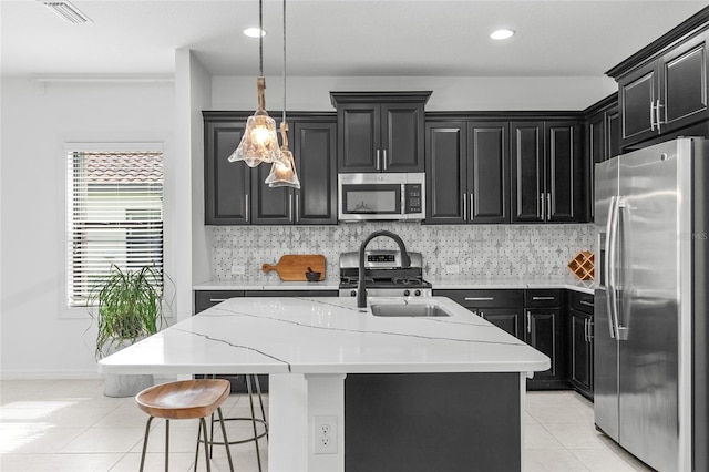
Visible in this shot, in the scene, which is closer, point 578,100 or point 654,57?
point 654,57

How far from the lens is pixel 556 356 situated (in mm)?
4578

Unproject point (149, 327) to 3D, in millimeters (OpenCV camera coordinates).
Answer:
(-1680, 747, 4496)

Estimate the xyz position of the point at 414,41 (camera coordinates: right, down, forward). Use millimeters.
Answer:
(463, -1492, 4219)

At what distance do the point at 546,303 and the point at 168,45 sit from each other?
3.68 meters

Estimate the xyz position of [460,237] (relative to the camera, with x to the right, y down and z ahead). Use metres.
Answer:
(1.00, 0.02, 5.19)

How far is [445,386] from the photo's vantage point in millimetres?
1850

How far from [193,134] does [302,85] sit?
1206 mm

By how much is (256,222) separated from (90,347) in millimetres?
2026

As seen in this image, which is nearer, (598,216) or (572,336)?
(598,216)

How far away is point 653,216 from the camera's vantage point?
289 cm

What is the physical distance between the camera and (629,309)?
311 cm

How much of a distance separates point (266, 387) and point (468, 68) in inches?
129

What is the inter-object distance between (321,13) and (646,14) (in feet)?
7.22

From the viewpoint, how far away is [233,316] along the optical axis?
2.60 metres

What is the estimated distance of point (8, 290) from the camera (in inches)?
203

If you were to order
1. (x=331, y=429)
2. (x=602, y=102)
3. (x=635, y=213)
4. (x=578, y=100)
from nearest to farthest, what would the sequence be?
(x=331, y=429), (x=635, y=213), (x=602, y=102), (x=578, y=100)

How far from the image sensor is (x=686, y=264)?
267cm

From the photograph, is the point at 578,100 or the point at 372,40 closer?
the point at 372,40

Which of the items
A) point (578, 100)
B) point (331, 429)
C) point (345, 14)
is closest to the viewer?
point (331, 429)

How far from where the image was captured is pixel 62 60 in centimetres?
466

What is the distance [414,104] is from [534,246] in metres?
1.77

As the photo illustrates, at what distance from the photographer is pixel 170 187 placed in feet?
16.9
